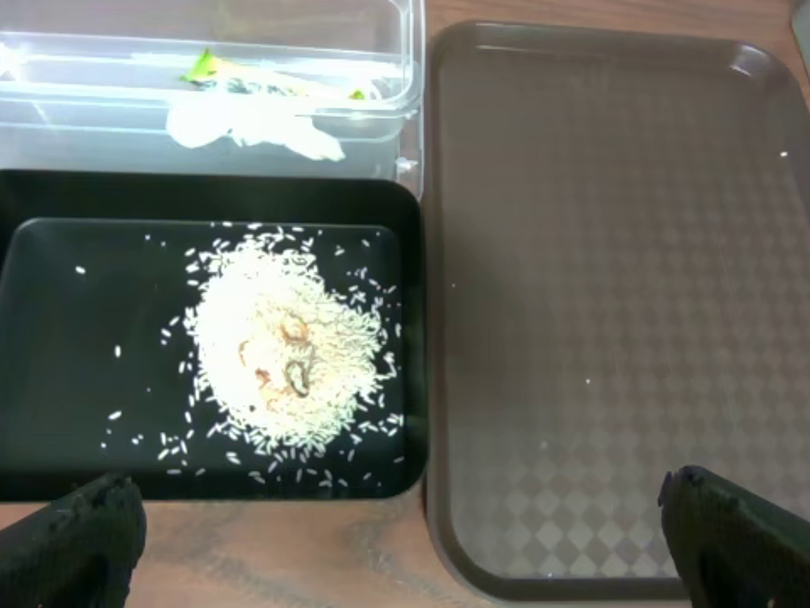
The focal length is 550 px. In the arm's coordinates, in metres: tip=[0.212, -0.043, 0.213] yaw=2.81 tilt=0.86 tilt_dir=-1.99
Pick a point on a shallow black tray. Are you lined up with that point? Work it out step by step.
Shallow black tray: at (14, 380)
Spot straight below the gripper: (356, 524)
Gap right in the picture ≈ -0.202 m
Gap up in the picture ≈ 0.075 m
Picture right, in the arm's axes = (cos(yaw), sin(yaw)) = (cos(2.81), sin(2.81)) = (-0.946, 0.326)
Picture up, in the arm's axes = (-sin(yaw), cos(yaw)) = (-0.326, -0.946)
Move = gap right × picture right + gap up × picture up = -0.202 × (-0.946, 0.326) + 0.075 × (-0.326, -0.946) = (0.167, -0.137) m
Goal = tip + move = (0.212, -0.043) + (0.167, -0.137) = (0.379, -0.180) m
Length of the move = √(0.167² + (-0.137)²) = 0.216 m
Lined up (within 0.02 m)? 0.216 ≥ 0.02, so no
